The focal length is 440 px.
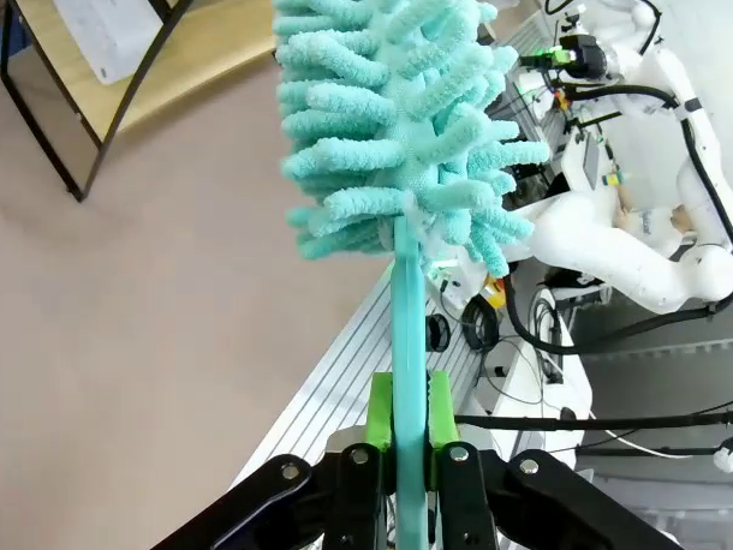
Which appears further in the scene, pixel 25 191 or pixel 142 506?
pixel 142 506

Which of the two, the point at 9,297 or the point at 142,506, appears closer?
the point at 9,297

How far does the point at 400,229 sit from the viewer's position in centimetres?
11.9

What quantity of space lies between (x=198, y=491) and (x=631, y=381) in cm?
298.6

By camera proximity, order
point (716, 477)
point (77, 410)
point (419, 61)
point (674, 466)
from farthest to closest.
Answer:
point (674, 466) → point (716, 477) → point (77, 410) → point (419, 61)

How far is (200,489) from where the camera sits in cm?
46.7

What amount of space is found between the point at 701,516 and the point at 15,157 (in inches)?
119.94

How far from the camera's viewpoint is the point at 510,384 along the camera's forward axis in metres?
1.059

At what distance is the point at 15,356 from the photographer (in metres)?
0.346

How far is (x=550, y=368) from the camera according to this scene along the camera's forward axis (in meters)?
1.194

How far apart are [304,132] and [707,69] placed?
3534 mm

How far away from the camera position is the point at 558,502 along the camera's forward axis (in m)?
0.085

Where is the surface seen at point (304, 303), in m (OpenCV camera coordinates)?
(-0.090, 0.041, 0.625)

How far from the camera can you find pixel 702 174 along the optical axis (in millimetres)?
621

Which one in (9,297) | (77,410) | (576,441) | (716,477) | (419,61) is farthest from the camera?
(716,477)

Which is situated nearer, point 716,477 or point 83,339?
point 83,339

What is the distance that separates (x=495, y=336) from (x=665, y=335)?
2336mm

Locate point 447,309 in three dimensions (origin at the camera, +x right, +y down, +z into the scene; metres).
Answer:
(0.201, 0.085, 1.065)

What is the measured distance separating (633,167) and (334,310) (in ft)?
11.222

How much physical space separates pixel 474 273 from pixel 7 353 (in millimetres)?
922

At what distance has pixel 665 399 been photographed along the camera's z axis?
2.309 metres

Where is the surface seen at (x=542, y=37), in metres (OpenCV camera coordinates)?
(1.036, -1.408, 2.166)

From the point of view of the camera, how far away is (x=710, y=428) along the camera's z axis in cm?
194.2
